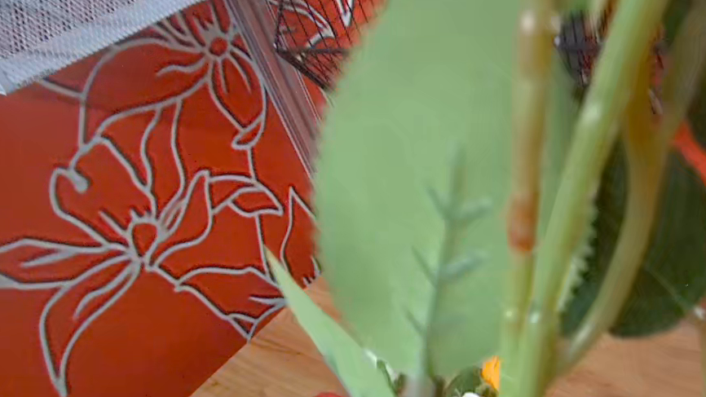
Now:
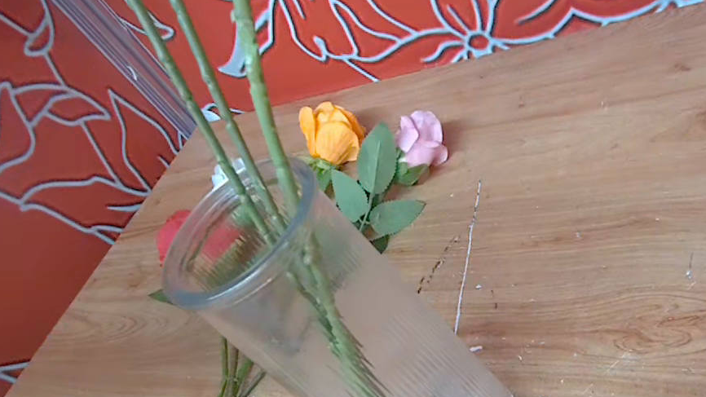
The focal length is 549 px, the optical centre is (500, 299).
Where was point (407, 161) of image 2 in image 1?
out of view
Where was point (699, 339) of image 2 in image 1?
out of view
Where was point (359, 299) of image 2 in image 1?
out of view
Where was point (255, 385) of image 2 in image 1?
out of view
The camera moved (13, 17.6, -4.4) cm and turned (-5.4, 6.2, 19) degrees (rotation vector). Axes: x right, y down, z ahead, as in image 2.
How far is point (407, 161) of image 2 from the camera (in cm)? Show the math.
In image 1: out of view, so can't triangulate
Estimated depth: about 49.0 cm
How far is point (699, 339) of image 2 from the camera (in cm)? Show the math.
In image 1: out of view, so can't triangulate
Estimated depth: about 32.7 cm
